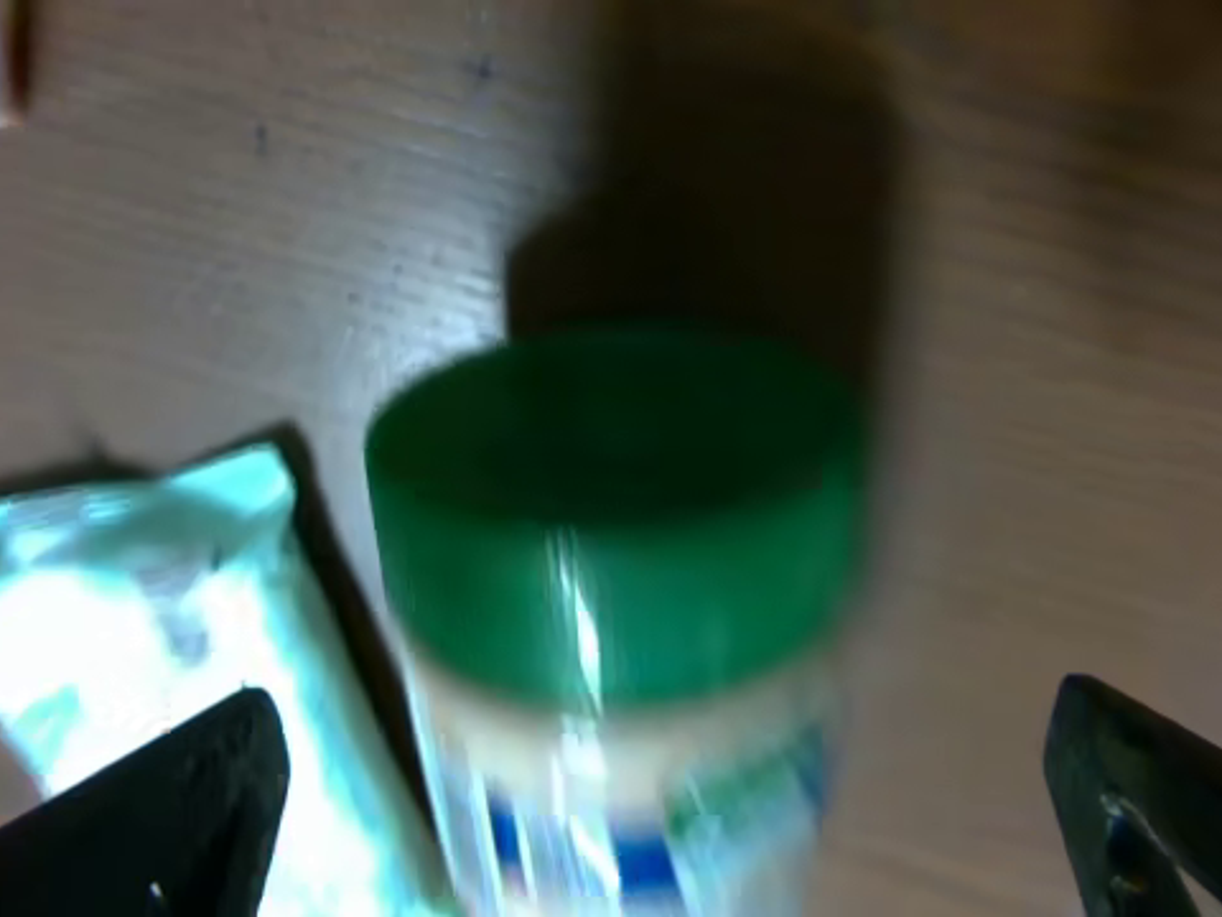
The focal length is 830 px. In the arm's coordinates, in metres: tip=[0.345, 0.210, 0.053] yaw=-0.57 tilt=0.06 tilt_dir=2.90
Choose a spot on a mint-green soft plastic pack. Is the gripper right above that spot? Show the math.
Mint-green soft plastic pack: at (113, 599)
Going straight down, the gripper lands at: (650, 747)
Error right in the image ~ -0.106 m
Error up in the image ~ -0.020 m, after correcting for the viewing angle (in raw pixels, the point is above the landing spot)
Image right, in the arm's axes = (cos(yaw), sin(yaw)) = (cos(-0.57), sin(-0.57)) = (0.842, -0.540)
Image up, in the arm's axes = (-sin(yaw), cos(yaw)) = (0.540, 0.842)
Move = error right * image right + error up * image up = -0.106 * (0.842, -0.540) + (-0.020) * (0.540, 0.842) = (-0.100, 0.040) m
New position = tip + move = (0.345, 0.210) + (-0.100, 0.040) = (0.245, 0.250) m
Distance to move = sqrt((-0.100)**2 + 0.040**2) = 0.108 m
Lined up (within 0.02 m)? 0.108 >= 0.02, so no
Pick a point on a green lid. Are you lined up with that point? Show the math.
Green lid: at (617, 469)
Going straight down, the gripper lands at: (650, 747)
Error right in the image ~ -0.004 m
Error up in the image ~ 0.029 m
Image right, in the arm's axes = (cos(yaw), sin(yaw)) = (cos(-0.57), sin(-0.57)) = (0.842, -0.540)
Image up, in the arm's axes = (-sin(yaw), cos(yaw)) = (0.540, 0.842)
Move = error right * image right + error up * image up = -0.004 * (0.842, -0.540) + 0.029 * (0.540, 0.842) = (0.012, 0.027) m
New position = tip + move = (0.345, 0.210) + (0.012, 0.027) = (0.357, 0.237) m
Distance to move = sqrt(0.012**2 + 0.027**2) = 0.030 m
Lined up (within 0.02 m)? 0.030 >= 0.02, so no
